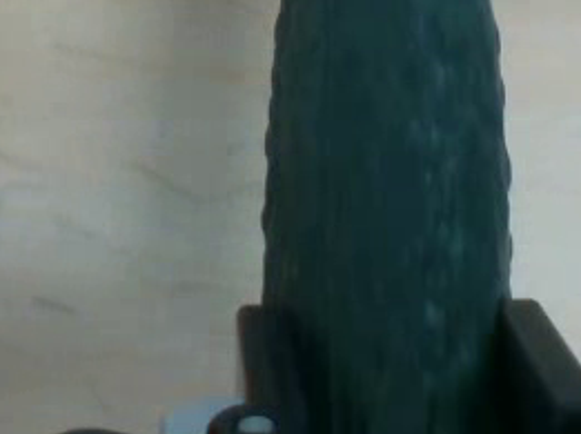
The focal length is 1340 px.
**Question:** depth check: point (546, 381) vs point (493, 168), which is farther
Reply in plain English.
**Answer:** point (493, 168)

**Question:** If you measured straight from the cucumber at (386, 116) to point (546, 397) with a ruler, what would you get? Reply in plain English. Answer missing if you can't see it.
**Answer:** Best guess: 4.8 centimeters.

